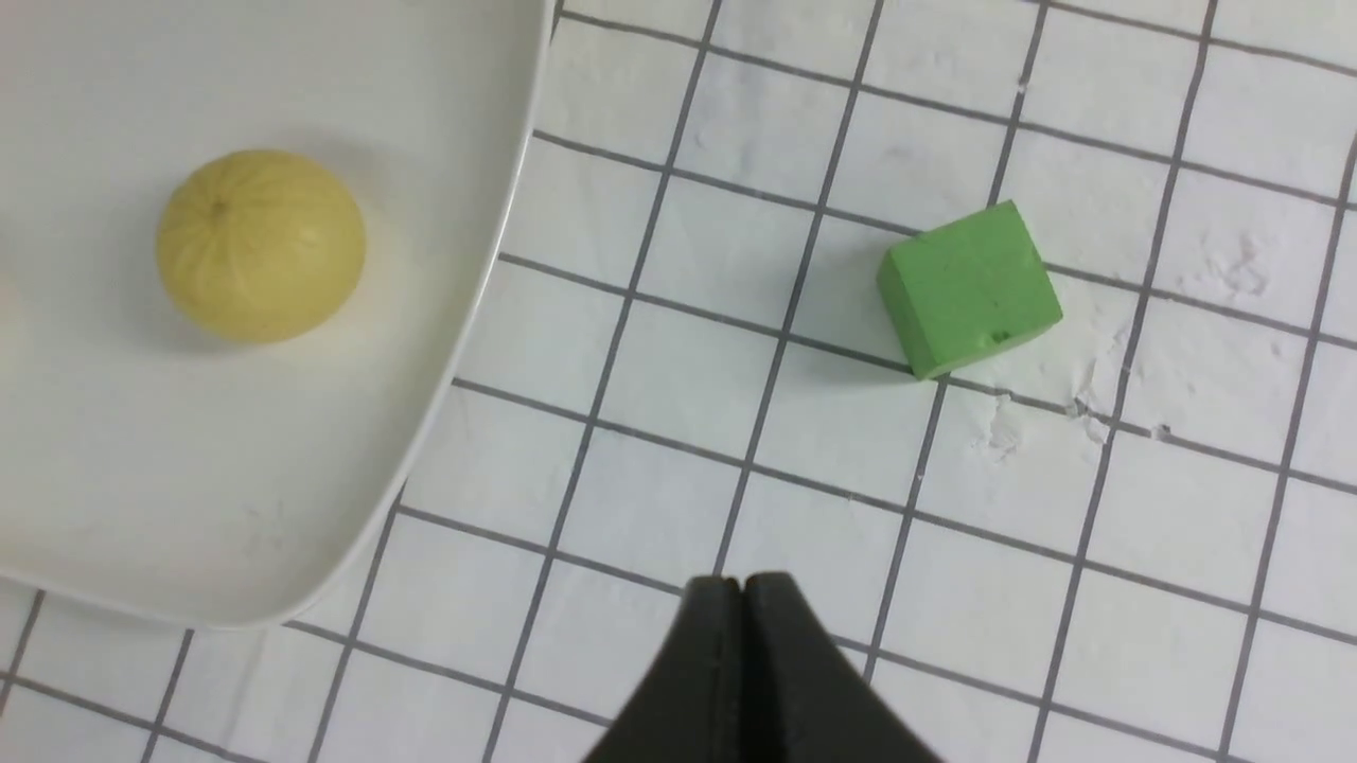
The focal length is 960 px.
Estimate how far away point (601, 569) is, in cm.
27.8
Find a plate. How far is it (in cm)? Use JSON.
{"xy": [205, 457], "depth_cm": 28.3}
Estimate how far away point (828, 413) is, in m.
0.281
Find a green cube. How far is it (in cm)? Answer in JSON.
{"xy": [963, 282], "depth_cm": 24.7}
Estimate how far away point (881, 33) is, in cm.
29.7
